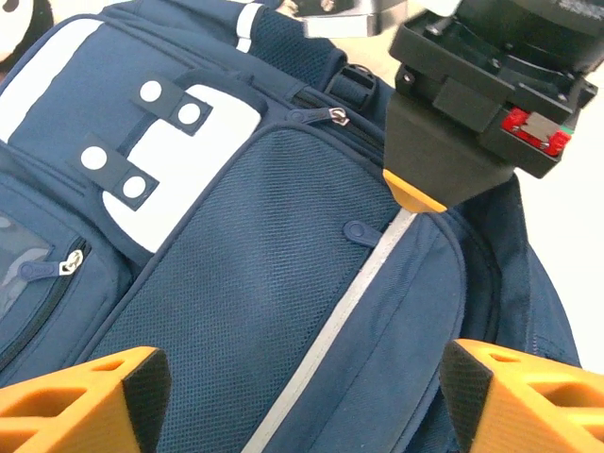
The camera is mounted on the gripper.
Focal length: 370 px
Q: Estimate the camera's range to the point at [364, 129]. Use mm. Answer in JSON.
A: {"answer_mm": 245}
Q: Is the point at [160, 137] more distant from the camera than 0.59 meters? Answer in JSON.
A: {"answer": false}
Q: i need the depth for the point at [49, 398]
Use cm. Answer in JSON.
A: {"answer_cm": 7.1}
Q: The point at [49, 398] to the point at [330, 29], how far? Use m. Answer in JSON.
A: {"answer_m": 0.163}
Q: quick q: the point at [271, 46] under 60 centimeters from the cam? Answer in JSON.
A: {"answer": true}
